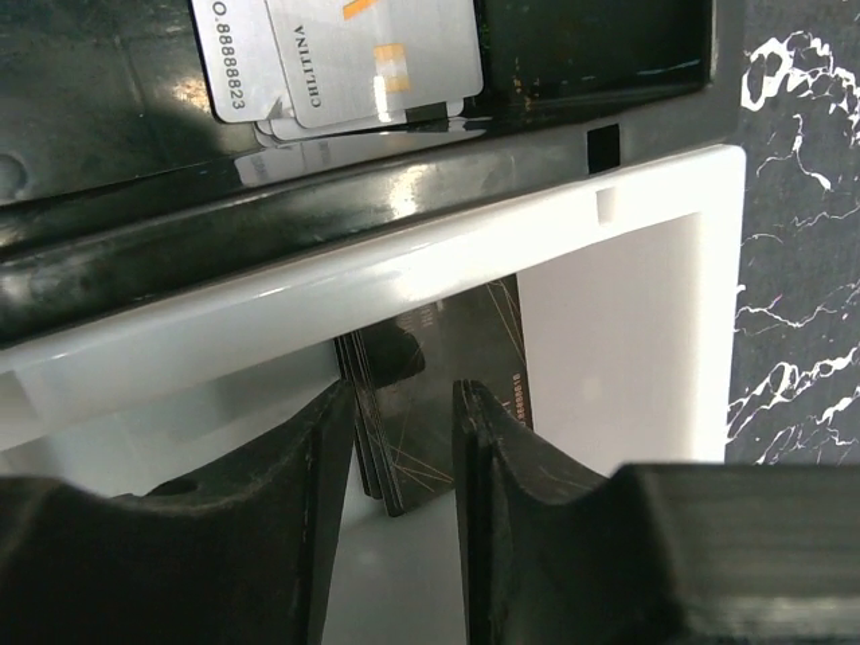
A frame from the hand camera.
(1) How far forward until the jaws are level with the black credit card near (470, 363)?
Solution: 1.8 cm more.
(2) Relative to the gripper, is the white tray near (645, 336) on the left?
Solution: No.
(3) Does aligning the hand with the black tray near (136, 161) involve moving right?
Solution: No.
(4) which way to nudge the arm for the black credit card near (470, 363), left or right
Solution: My answer: right.
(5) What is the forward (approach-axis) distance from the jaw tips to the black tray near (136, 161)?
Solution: 2.4 cm or so.
